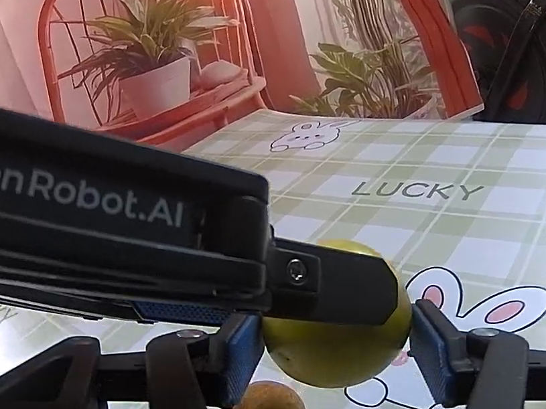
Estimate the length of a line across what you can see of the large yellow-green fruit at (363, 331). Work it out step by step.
Real size ≈ 3.8 cm
Edge pixels: (275, 363), (411, 315)
Size in the image = √((411 - 275)² + (363 - 315)²) = 144 px
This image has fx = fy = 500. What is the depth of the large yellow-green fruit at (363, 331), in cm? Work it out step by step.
Depth = focal length · real size / size in the image = 500 · 3.8 / 144 = 13.2 cm
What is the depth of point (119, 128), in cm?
83.2
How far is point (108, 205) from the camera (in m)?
0.07
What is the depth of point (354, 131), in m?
0.47
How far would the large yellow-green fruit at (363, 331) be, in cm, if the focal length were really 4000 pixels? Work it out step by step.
Depth = focal length · real size / size in the image = 4000 · 3.8 / 144 = 105.6 cm
